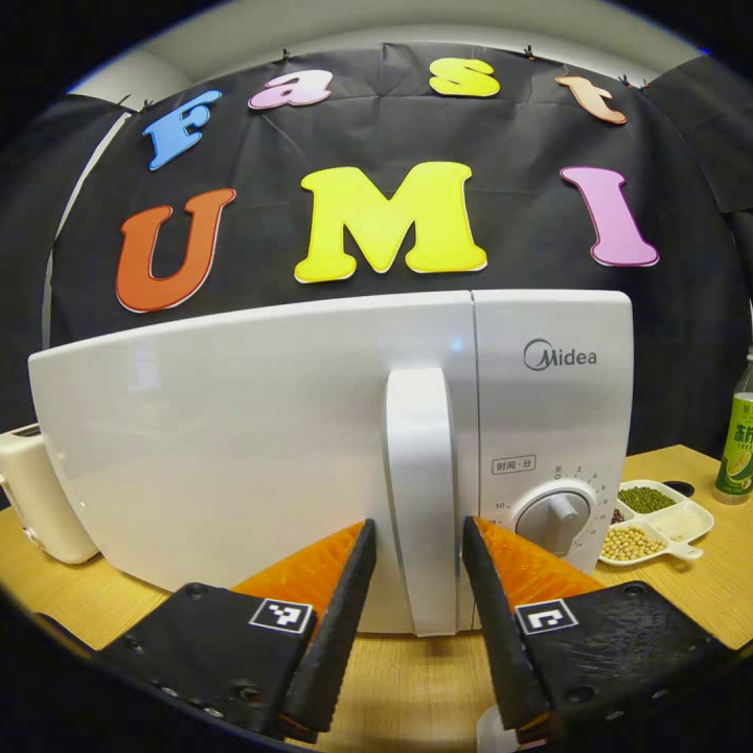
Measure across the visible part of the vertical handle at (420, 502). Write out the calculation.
True span ~ 2.1 cm
Edges: (391, 504), (455, 500)
Apparent span = sqrt((455 - 391)**2 + (504 - 500)**2) = 64 px
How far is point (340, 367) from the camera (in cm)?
11.5
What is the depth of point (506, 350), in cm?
11.5
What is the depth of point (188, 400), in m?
0.115
